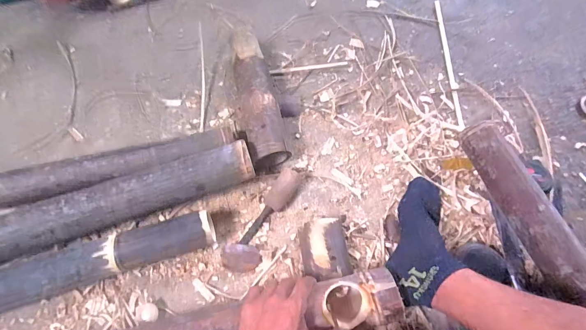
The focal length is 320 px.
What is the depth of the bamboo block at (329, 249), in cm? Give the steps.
Opposite edges: (317, 217), (329, 279)
Physical size ≈ 11.0 cm
Size in pixels = √((329 − 317)² + (279 − 217)²) = 63 px
Distance from the camera = focal length × physical size ÷ size in pixels = 320 × 11.0 ÷ 63 = 55.9 cm
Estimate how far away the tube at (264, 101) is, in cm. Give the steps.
Opposite edges: (237, 28), (274, 171)
Physical size ≈ 31.2 cm
Size in pixels = √((274 − 237)² + (171 − 28)²) = 148 px
Distance from the camera = focal length × physical size ÷ size in pixels = 320 × 31.2 ÷ 148 = 67.5 cm
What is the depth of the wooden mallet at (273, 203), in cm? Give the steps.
Opposite edges: (303, 174), (230, 270)
Physical size ≈ 22.2 cm
Size in pixels = √((303 − 230)² + (270 − 174)²) = 121 px
Distance from the camera = focal length × physical size ÷ size in pixels = 320 × 22.2 ÷ 121 = 58.7 cm
